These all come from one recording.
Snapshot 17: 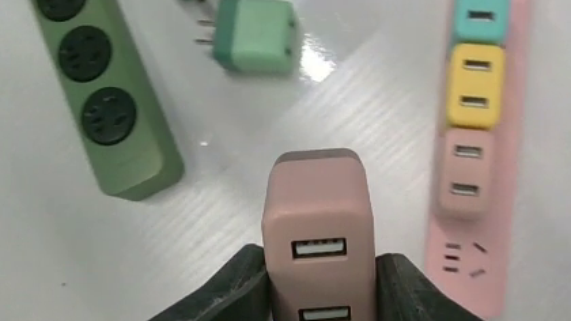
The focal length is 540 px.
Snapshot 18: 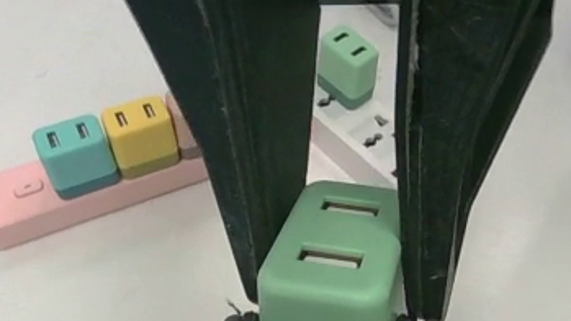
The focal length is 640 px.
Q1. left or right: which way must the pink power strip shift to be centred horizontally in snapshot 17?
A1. left

